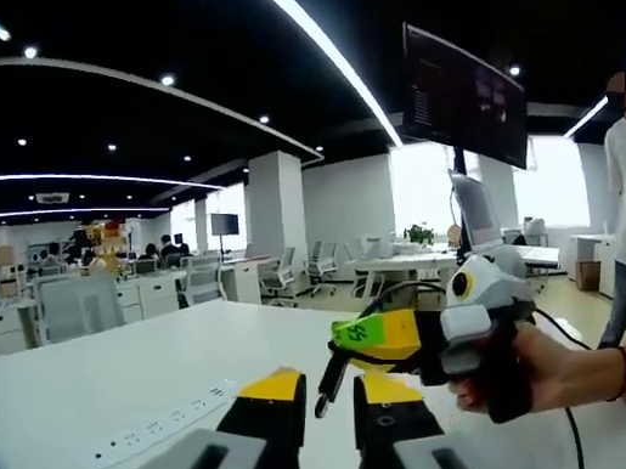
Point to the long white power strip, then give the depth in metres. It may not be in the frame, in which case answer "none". column 159, row 423, 0.23 metres
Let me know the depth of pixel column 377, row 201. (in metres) 4.92
